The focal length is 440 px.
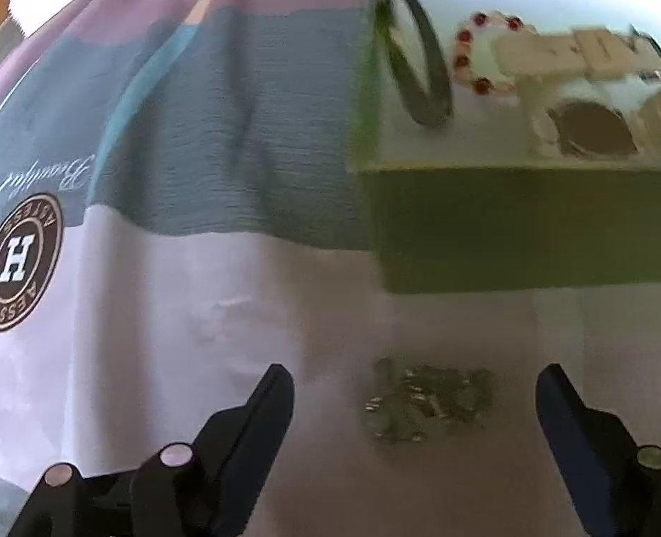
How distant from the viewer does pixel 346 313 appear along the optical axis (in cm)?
14.6

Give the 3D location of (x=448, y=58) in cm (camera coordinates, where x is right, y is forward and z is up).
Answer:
(5.3, 18.4, 10.0)

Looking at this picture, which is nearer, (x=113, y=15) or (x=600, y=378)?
(x=600, y=378)

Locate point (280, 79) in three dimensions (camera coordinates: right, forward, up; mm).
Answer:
(-28, 201, 92)

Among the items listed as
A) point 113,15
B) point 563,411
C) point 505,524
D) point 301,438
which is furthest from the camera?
point 113,15

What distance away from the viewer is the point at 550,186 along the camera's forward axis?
0.262ft

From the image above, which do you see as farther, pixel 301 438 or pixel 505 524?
pixel 301 438

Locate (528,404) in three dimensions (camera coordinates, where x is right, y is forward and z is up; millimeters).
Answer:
(60, 120, -43)

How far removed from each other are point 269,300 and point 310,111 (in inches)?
3.49

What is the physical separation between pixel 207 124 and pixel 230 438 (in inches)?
6.10

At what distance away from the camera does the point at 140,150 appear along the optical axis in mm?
193

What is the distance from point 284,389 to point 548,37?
0.130m

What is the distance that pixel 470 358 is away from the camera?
0.131 meters

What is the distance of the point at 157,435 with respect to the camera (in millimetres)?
141

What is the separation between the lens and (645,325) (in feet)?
0.390

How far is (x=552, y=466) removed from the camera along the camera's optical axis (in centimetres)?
11.1

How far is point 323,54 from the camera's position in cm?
20.3

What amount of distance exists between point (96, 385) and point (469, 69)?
0.664 ft

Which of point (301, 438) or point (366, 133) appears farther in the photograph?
point (301, 438)

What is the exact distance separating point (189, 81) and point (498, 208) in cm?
19.1

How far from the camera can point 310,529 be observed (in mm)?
120

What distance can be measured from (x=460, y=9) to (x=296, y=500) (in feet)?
0.790

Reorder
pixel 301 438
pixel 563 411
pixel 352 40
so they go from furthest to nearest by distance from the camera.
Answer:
pixel 352 40, pixel 301 438, pixel 563 411
